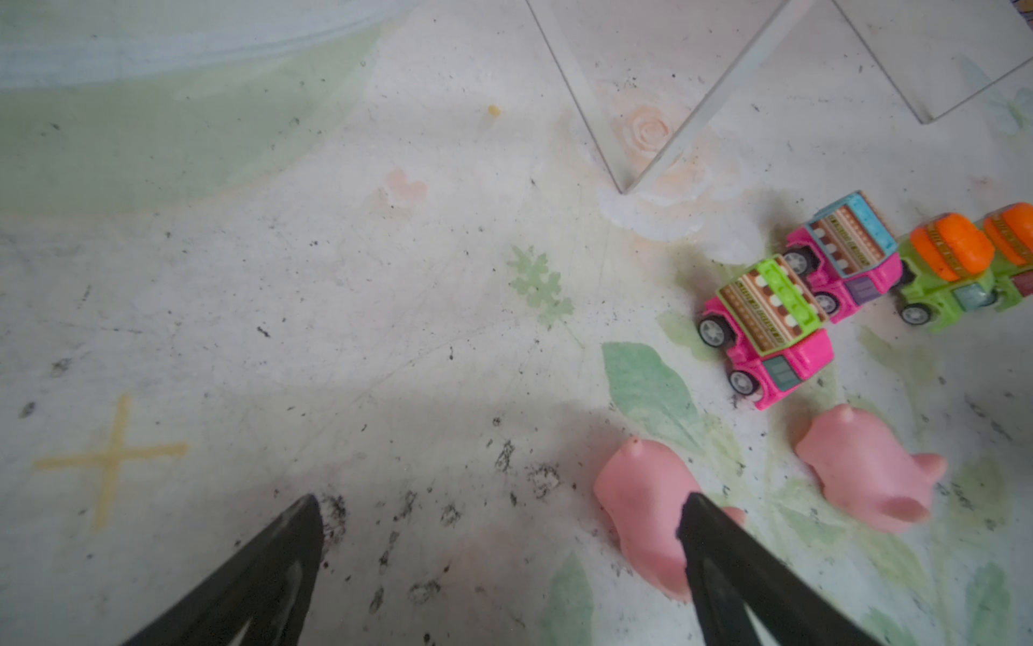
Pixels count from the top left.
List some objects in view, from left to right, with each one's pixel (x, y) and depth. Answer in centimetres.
pink pig toy: [644, 487]; 11.0 cm
pink toy truck: [769, 323]; 13.3 cm
pink toy truck: [846, 254]; 16.4 cm
pink pig toy: [863, 471]; 13.5 cm

